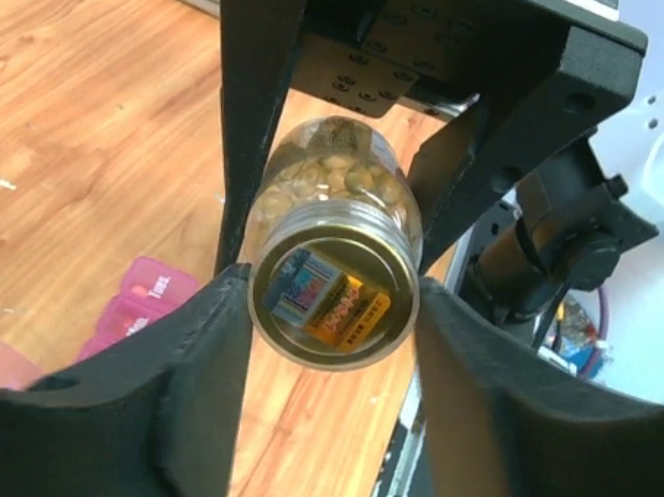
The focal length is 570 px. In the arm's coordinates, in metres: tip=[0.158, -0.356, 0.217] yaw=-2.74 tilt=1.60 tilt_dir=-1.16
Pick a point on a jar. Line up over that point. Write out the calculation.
Jar: pixel (334, 234)
Where the gripper would land: (332, 285)
Gap right in the image ≈ -0.009 m
Gap up in the image ≈ -0.004 m
Image right, in the arm's axes = (cos(yaw), sin(yaw)) = (cos(-2.74), sin(-2.74)) = (-0.920, -0.391)
Image up, in the arm's axes = (-sin(yaw), cos(yaw)) = (0.391, -0.920)
Move = gap right · image right + gap up · image up = -0.009 · (-0.920, -0.391) + (-0.004) · (0.391, -0.920) = (0.007, 0.007) m
Target = tip + move = (0.158, -0.356) + (0.007, 0.007) = (0.165, -0.349) m
Length of the move = √(0.007² + 0.007²) = 0.010 m
Lined up already (within 0.02 m)? 0.010 < 0.02, so yes
